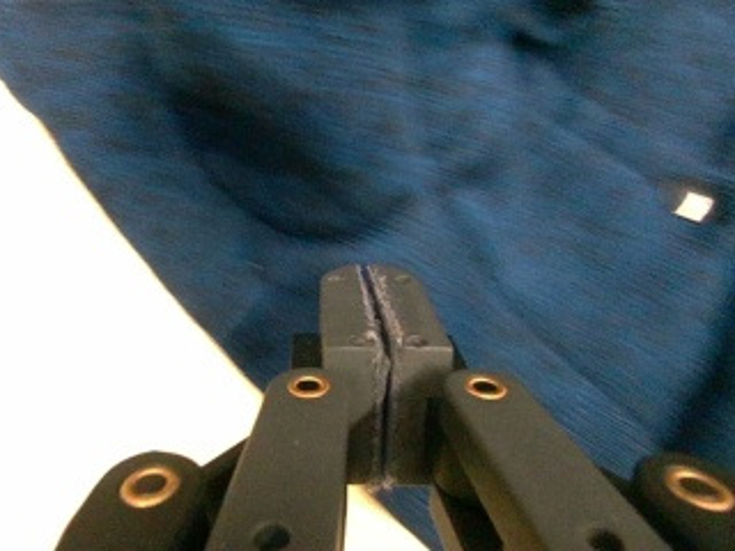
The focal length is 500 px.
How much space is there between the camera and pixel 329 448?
60 mm

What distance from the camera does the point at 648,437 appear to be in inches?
5.13

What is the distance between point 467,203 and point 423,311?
0.066 m

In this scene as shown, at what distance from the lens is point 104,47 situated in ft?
0.439

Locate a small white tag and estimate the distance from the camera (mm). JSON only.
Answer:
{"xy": [692, 207], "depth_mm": 164}

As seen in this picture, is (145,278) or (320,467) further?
(145,278)

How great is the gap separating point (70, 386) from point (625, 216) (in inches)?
6.55

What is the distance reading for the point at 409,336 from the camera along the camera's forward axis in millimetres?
81

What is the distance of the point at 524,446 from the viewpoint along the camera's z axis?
0.062 m

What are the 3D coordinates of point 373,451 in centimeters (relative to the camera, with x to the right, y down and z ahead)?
(0.1, 2.9, 8.2)

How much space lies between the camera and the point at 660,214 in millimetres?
162

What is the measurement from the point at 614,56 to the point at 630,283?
0.079m

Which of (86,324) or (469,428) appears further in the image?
(86,324)

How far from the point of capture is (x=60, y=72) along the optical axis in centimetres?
13.2

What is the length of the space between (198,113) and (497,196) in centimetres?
8.9

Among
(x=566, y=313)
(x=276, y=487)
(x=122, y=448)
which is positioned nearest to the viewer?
(x=276, y=487)

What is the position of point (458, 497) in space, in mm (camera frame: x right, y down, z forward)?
(13, 32, 73)

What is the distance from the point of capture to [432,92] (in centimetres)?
15.1
